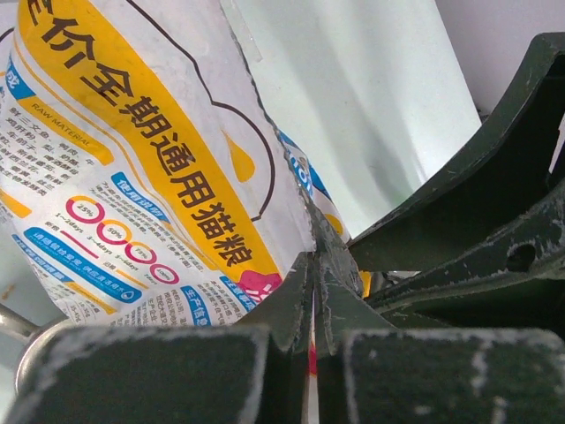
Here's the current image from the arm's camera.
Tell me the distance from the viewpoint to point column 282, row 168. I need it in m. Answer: It's roughly 0.139 m from the lens.
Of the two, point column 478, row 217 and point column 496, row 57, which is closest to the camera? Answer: Point column 478, row 217.
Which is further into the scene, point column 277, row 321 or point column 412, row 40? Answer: The more distant is point column 412, row 40.
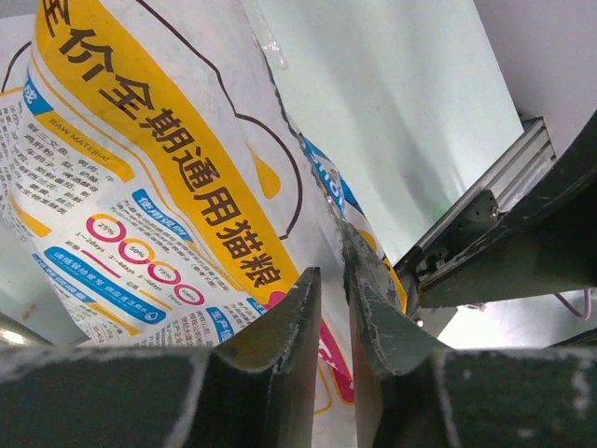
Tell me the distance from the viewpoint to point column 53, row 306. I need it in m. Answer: It's roughly 0.330 m from the lens.
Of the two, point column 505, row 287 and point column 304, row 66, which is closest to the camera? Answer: Point column 505, row 287.
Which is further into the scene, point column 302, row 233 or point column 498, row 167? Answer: The more distant is point column 498, row 167.
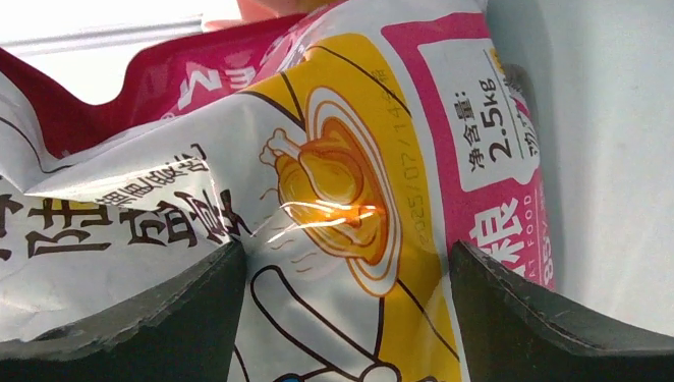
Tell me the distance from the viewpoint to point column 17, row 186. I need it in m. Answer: It's roughly 0.140 m from the lens.
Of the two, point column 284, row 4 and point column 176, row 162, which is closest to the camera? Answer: Point column 176, row 162.
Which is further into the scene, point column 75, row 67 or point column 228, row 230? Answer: The more distant is point column 75, row 67.
